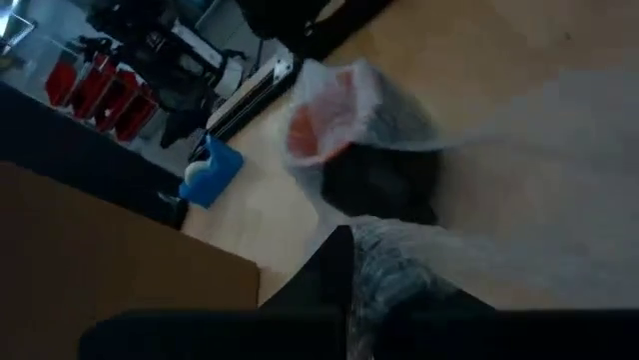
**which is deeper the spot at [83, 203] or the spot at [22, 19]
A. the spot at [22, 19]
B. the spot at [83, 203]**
A.

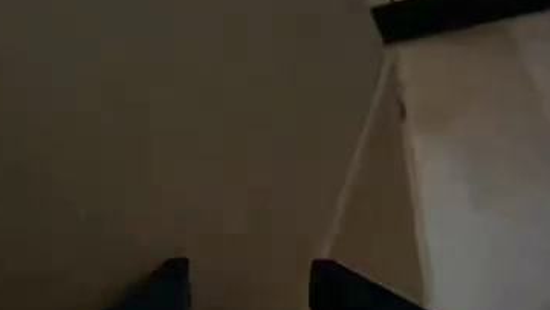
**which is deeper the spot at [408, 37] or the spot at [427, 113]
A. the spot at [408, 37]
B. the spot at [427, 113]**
A.

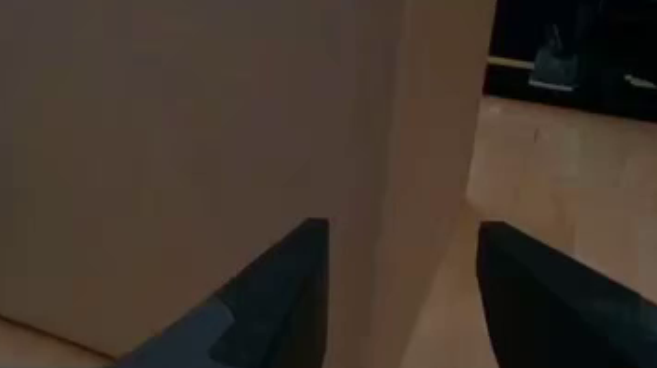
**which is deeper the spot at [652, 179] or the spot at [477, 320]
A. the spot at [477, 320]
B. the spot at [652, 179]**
B.

